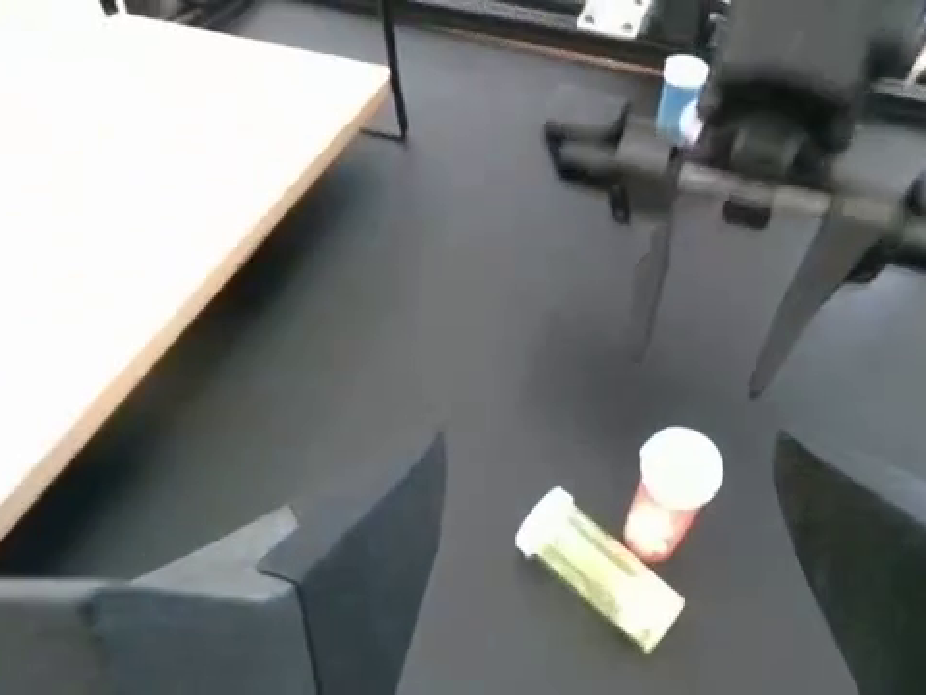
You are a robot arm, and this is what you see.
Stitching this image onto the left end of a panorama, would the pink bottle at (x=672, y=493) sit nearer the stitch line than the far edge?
Yes.
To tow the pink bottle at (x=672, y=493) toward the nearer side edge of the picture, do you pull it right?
Yes.
